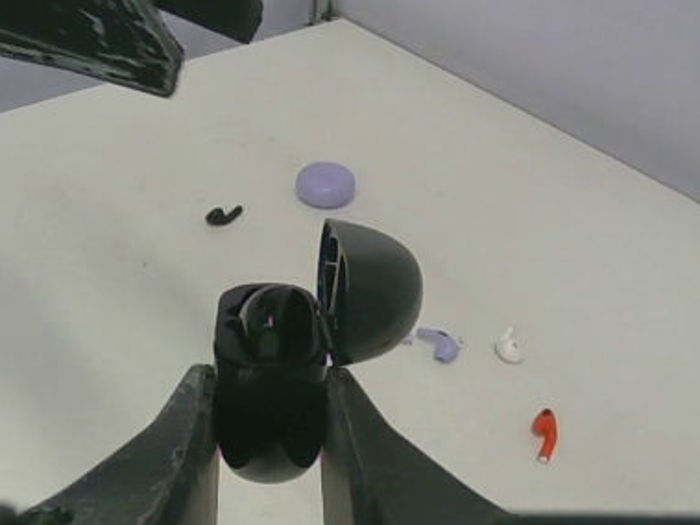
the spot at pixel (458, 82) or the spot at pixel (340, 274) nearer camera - The spot at pixel (340, 274)
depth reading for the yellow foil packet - Not in view
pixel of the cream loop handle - Not in frame
